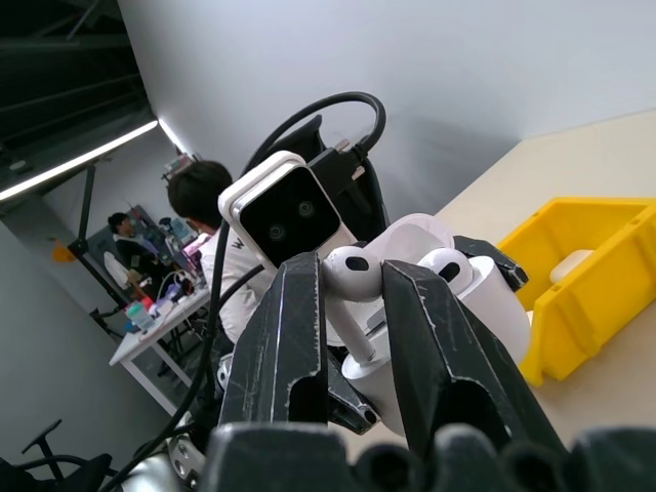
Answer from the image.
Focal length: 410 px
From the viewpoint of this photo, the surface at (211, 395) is 0.288 metres away.
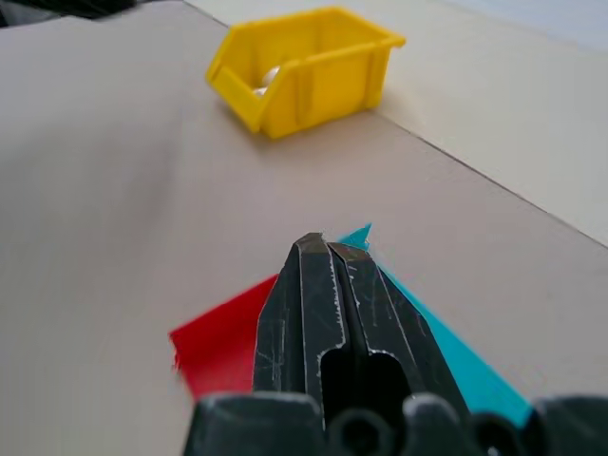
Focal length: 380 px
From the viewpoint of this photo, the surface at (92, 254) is 0.275 metres away.
